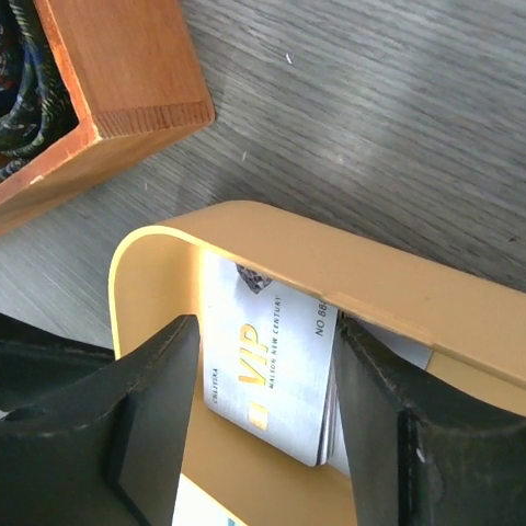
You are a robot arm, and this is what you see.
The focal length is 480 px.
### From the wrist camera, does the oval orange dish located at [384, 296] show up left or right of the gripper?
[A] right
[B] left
[A]

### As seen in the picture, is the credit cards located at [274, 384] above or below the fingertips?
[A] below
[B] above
[A]

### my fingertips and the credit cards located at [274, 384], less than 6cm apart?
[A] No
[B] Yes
[B]

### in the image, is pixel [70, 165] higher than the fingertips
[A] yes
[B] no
[A]

